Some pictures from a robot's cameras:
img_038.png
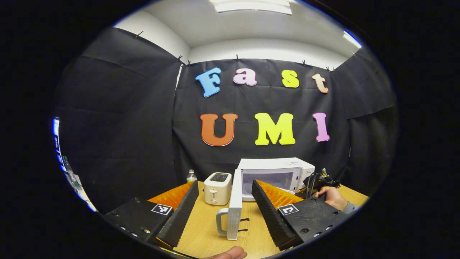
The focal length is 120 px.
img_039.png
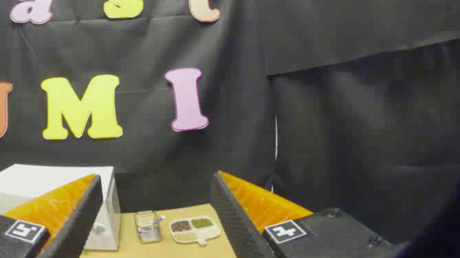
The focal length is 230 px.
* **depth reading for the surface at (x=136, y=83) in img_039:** 83.3cm.
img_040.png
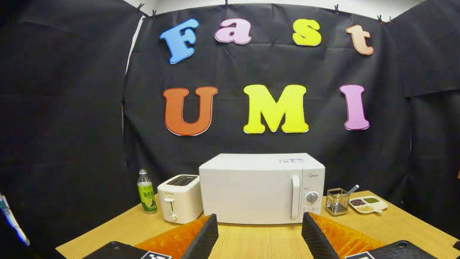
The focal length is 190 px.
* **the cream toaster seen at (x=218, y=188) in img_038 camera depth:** 46.8cm.
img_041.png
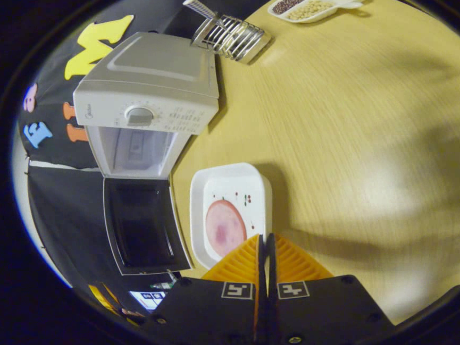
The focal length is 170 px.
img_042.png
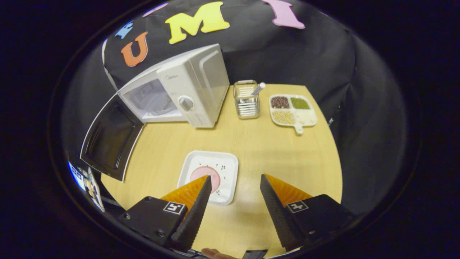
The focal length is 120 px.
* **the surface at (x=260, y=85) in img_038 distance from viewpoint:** 93.9cm.
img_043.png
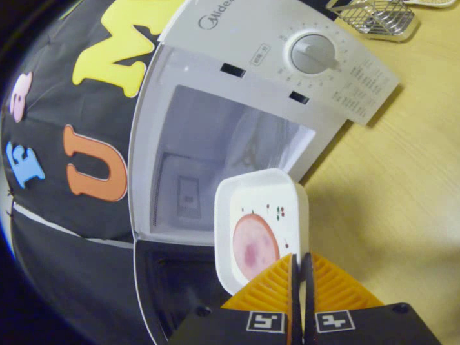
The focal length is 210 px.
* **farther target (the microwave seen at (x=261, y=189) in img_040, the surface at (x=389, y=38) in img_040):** The surface at (x=389, y=38) in img_040.
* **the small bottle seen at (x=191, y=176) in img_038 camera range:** 54.9cm.
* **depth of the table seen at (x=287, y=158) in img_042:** 26.3cm.
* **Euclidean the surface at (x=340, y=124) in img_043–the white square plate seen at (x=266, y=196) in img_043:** 14.1cm.
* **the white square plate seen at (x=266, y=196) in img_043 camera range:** 19.1cm.
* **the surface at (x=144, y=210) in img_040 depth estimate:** 63.4cm.
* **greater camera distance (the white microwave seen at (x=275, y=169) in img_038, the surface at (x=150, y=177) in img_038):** The surface at (x=150, y=177) in img_038.
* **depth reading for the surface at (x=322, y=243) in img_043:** 23.4cm.
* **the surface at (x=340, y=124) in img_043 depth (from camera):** 22.2cm.
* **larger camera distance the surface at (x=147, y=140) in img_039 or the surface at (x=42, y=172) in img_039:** The surface at (x=147, y=140) in img_039.
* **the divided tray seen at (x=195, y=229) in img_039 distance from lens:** 71.5cm.
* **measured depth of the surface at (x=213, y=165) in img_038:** 87.4cm.
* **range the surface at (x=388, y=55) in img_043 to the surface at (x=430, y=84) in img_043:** 8.9cm.
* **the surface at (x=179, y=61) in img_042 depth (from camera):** 18.5cm.
